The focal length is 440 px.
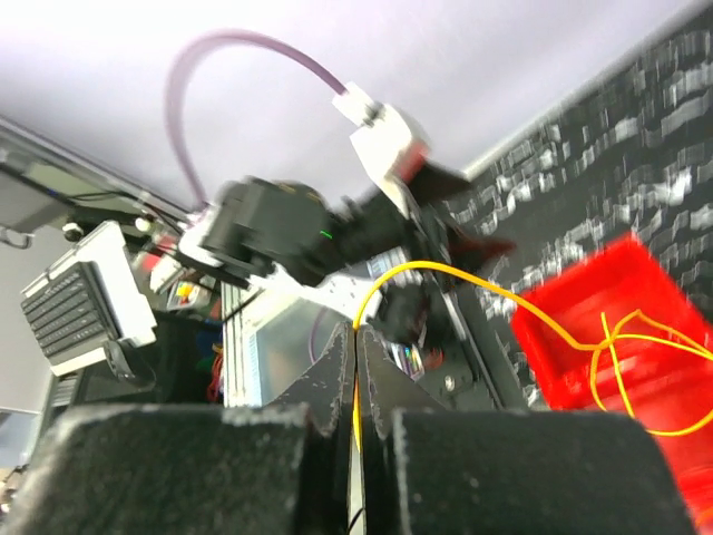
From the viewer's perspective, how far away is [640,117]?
61.2cm

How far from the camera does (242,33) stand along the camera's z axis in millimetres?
595

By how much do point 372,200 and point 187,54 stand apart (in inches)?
15.91

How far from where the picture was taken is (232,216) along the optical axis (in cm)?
39.5

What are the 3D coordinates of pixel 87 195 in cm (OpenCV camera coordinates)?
(-44.0, -12.3, 69.5)

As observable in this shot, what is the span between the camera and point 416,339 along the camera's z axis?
0.589 meters

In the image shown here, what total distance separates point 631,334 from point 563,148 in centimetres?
31.3

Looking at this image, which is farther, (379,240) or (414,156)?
(379,240)

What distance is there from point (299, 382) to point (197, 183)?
744 mm

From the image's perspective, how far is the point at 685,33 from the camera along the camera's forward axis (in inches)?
24.26

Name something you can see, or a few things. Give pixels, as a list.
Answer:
- yellow cable (525,299)

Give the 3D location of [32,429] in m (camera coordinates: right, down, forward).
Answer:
(-1.481, 0.711, 1.948)

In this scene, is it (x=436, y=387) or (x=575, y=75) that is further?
(x=575, y=75)

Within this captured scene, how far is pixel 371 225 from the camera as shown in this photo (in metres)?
0.379

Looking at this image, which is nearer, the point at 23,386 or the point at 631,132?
the point at 631,132

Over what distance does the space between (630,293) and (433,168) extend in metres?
0.304

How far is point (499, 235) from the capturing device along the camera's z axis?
0.689 meters

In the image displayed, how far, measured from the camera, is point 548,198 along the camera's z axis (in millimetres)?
657
